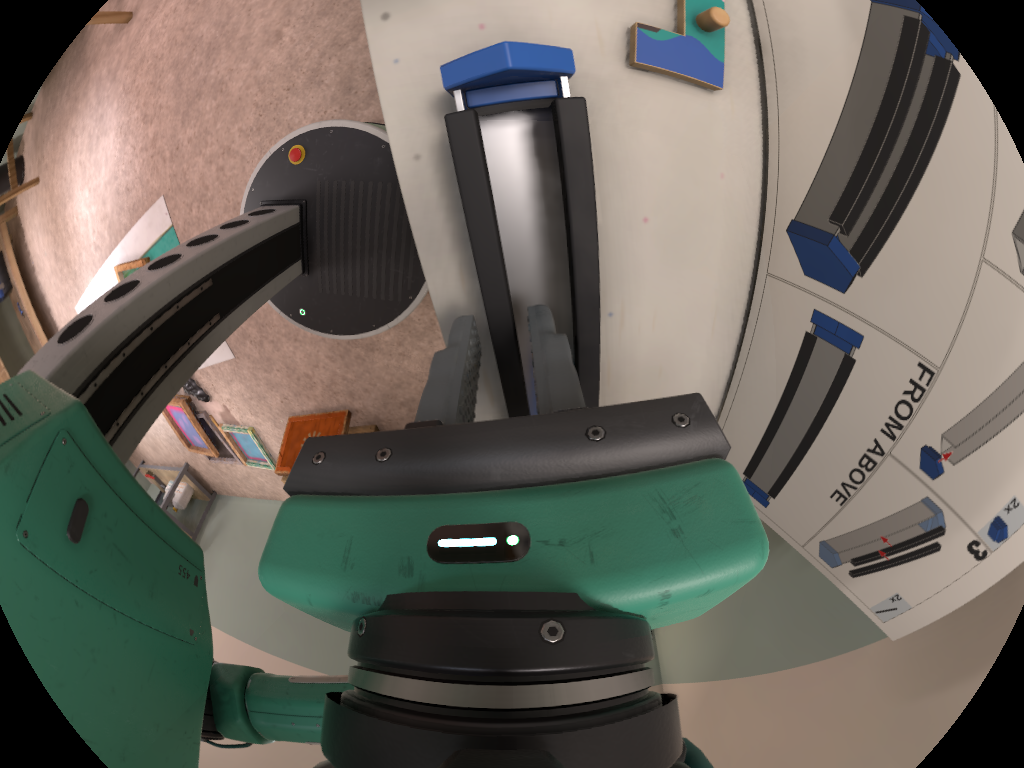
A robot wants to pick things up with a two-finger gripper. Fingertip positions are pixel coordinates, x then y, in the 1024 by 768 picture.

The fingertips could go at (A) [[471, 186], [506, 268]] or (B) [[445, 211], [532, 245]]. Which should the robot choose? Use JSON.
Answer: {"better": "B", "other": "too_narrow"}

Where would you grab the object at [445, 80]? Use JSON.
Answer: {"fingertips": [[458, 249], [527, 242]]}

